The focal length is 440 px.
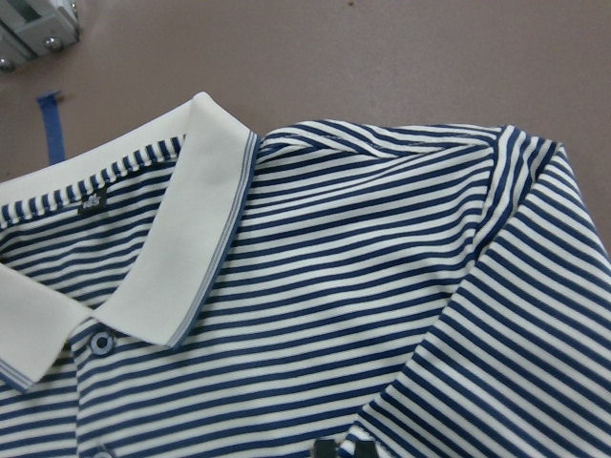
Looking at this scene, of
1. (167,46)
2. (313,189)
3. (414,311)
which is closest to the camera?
(414,311)

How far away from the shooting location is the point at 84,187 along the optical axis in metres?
0.226

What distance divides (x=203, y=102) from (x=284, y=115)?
0.138 ft

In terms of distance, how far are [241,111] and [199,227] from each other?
72 mm

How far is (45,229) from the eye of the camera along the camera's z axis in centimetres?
22.5

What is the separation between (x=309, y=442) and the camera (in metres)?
0.173

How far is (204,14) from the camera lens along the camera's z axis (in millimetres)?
266

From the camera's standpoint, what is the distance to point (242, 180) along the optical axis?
0.693 feet

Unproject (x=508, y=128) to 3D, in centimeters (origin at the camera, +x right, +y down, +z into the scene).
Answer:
(9.0, -4.4, 19.7)

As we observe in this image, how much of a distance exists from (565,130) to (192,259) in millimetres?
183

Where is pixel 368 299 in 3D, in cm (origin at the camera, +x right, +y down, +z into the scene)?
(2.7, 3.1, 18.8)

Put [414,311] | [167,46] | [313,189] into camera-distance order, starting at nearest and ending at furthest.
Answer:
[414,311] → [313,189] → [167,46]

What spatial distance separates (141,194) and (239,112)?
6.7cm

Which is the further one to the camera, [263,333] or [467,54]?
[467,54]

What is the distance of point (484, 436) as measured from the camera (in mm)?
158

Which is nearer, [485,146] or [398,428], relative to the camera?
[398,428]

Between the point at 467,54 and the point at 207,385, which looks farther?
the point at 467,54

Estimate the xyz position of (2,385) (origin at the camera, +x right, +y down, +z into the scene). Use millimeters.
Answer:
(-142, 74, 205)

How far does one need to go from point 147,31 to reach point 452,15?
17.8 cm

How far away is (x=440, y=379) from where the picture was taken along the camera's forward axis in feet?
0.549

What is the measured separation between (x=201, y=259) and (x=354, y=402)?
9.1 centimetres

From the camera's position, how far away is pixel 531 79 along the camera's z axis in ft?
0.711

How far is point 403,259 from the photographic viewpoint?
0.190 m
